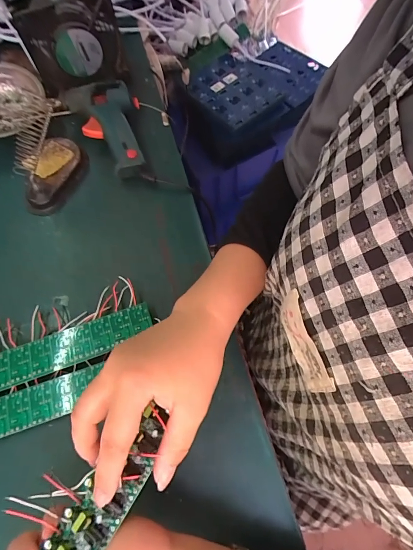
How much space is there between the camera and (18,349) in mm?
324

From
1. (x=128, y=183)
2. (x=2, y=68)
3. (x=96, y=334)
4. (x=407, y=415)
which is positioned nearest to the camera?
(x=407, y=415)

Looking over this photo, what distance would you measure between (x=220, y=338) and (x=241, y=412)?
0.363 feet

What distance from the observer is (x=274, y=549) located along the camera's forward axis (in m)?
0.251

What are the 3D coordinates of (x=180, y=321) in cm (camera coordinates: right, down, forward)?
(-2.0, 3.6, 25.5)

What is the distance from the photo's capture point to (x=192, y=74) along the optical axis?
2.520 feet

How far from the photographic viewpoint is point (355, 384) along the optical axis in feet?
0.534

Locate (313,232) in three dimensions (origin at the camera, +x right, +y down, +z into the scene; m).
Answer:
(0.060, -0.024, 0.185)

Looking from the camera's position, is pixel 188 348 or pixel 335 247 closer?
pixel 335 247

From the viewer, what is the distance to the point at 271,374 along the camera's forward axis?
0.290 m

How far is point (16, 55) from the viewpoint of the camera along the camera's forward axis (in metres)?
0.500

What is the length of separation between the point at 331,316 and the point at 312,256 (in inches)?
1.36

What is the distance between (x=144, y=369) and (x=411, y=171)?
18.3 cm

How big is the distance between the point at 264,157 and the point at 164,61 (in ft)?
1.155

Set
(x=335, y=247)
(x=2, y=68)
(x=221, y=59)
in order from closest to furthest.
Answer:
1. (x=335, y=247)
2. (x=2, y=68)
3. (x=221, y=59)

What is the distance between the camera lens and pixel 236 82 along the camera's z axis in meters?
0.764

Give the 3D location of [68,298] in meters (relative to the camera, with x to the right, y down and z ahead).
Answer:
(-0.152, 0.026, 0.362)

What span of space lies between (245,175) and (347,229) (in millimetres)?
771

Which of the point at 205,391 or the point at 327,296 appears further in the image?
the point at 205,391

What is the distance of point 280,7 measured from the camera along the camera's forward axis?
6.708 feet

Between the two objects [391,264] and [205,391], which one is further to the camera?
[205,391]

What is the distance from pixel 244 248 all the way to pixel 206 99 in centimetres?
58.5

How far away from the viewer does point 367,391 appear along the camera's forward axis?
15.7cm
